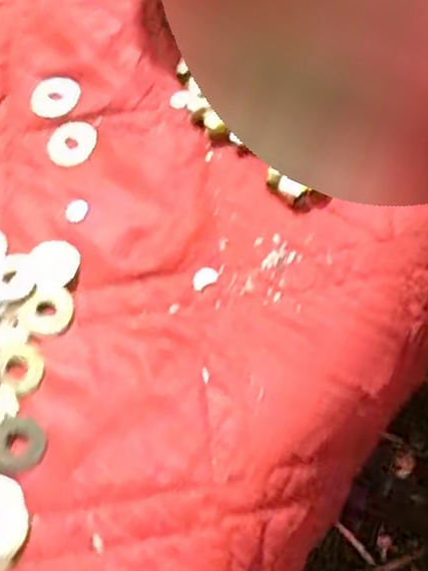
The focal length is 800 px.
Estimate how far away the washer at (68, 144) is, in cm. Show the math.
Edge pixels: (46, 145), (96, 145)
Physical size ≈ 2.6 cm
Size in pixels = 96 - 46 = 50 px
Distance from the camera = focal length × physical size / size in pixels = 800 × 2.6 / 50 = 41.6 cm
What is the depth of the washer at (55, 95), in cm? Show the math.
Edge pixels: (30, 96), (80, 96)
Physical size ≈ 2.7 cm
Size in pixels = 80 - 30 = 50 px
Distance from the camera = focal length × physical size / size in pixels = 800 × 2.7 / 50 = 43.2 cm
